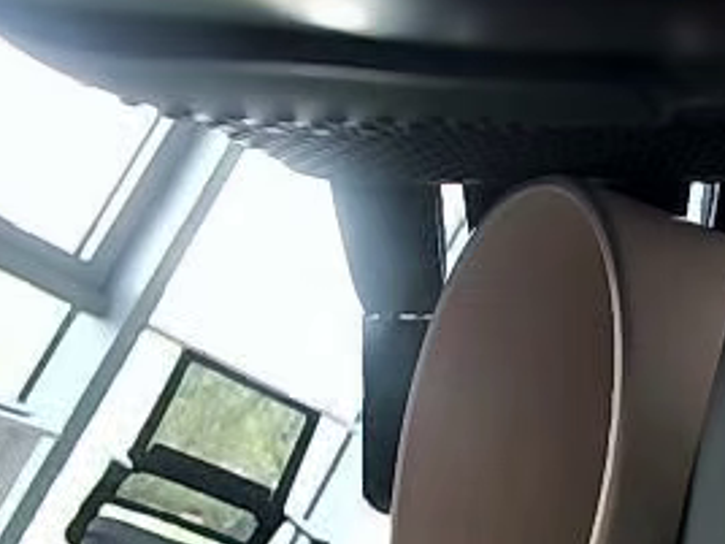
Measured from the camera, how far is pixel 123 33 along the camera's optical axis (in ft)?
0.222

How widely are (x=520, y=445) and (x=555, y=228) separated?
0.139ft

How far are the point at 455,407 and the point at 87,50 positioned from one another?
9.1 cm

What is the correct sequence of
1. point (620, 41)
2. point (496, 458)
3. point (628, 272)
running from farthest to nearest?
point (496, 458) → point (628, 272) → point (620, 41)

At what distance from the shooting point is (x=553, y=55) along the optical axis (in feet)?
0.190

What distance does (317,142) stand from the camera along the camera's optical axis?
0.099 meters

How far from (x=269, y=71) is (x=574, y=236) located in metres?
0.064

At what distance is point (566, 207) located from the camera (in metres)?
0.112

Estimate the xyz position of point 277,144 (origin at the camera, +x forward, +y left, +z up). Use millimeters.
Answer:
(101, 9, 14)

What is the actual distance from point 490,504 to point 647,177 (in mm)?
70

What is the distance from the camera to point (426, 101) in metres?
0.067

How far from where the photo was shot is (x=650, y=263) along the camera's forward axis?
0.298 ft

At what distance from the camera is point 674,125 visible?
81 millimetres

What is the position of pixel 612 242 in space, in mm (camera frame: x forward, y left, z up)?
(94, -29, 4)

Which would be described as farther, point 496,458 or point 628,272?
point 496,458

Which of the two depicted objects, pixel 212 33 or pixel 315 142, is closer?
pixel 212 33

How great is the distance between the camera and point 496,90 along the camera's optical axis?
0.064 m
